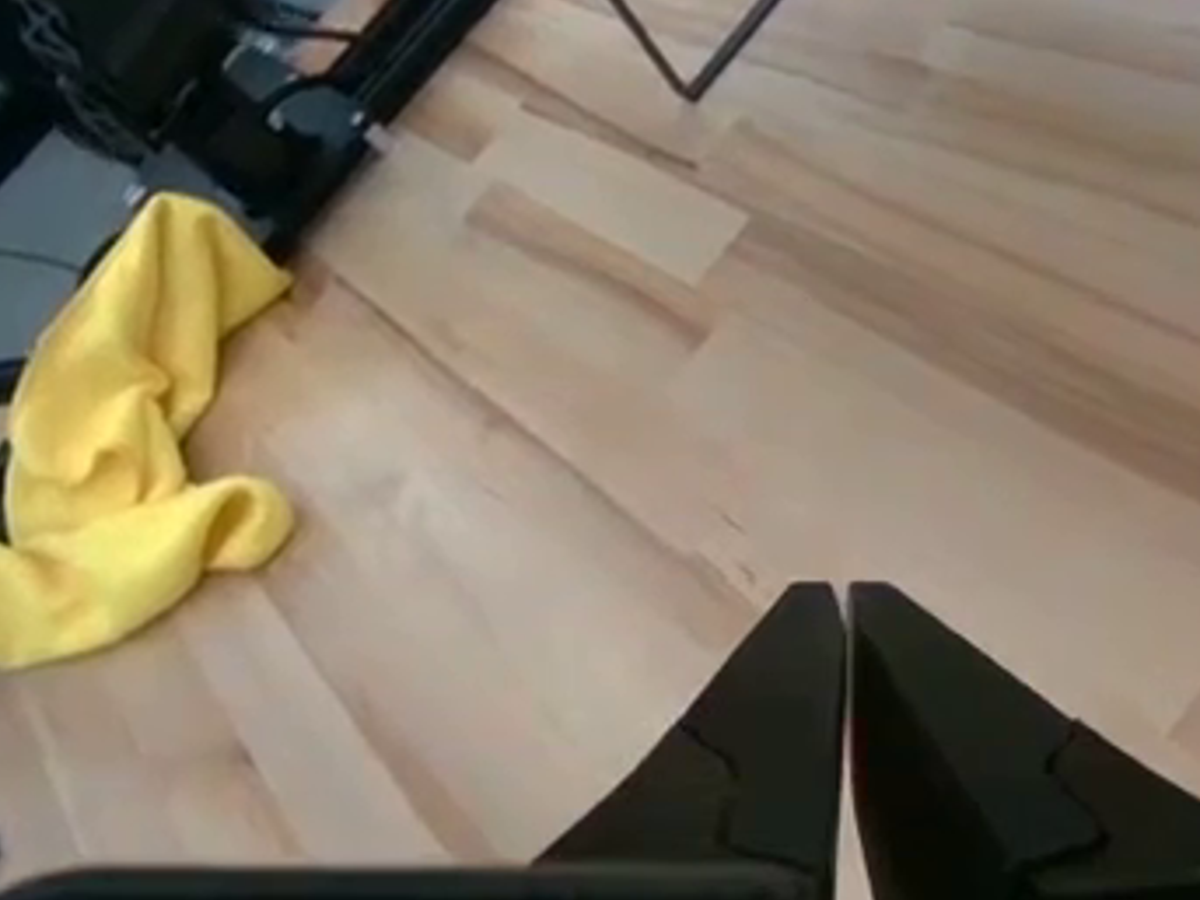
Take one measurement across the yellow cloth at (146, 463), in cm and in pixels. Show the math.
Actual span ≈ 25.6 cm
Edge pixels: (10, 668), (278, 266)
Span in pixels = sqrt((278 - 10)^2 + (668 - 266)^2) = 483 px
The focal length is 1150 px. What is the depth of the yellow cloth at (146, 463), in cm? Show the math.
Distance from the camera = focal length * actual span / span in pixels = 1150 * 25.6 / 483 = 61.0 cm
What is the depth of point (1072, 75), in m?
0.459
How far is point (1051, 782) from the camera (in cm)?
6.8
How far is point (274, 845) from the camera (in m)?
0.460
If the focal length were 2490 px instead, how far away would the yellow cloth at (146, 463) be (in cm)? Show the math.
Distance from the camera = focal length * actual span / span in pixels = 2490 * 25.6 / 483 = 132.0 cm
